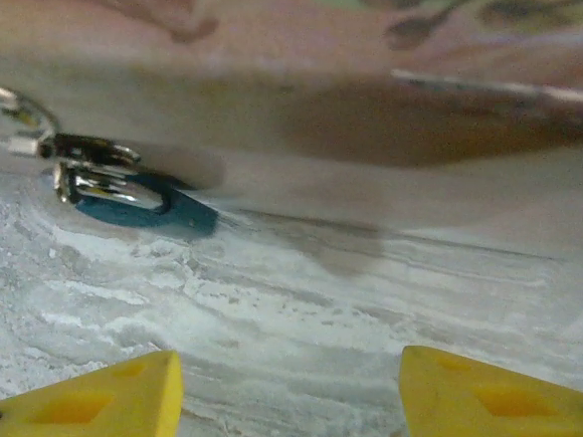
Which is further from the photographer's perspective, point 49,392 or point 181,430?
point 181,430

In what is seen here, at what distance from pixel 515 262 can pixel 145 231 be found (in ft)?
0.357

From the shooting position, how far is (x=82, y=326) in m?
0.117

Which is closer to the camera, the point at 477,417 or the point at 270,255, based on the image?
the point at 477,417

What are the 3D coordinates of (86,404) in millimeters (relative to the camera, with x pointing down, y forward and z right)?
(34, 71, -38)

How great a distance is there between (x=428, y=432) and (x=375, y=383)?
30 millimetres

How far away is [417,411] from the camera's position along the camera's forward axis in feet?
0.274

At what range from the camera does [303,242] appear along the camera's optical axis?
11.6 centimetres

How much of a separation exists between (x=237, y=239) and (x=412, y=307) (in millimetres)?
54

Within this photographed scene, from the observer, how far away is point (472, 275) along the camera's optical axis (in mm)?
110

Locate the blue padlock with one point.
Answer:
(136, 199)

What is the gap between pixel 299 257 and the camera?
0.115m

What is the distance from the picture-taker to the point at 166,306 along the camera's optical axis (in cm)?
11.6

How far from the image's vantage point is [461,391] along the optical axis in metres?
0.069

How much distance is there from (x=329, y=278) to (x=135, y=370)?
5.6cm

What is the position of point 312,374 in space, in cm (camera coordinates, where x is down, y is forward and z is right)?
(4.4, 11.0, 0.6)

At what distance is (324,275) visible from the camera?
0.374 ft
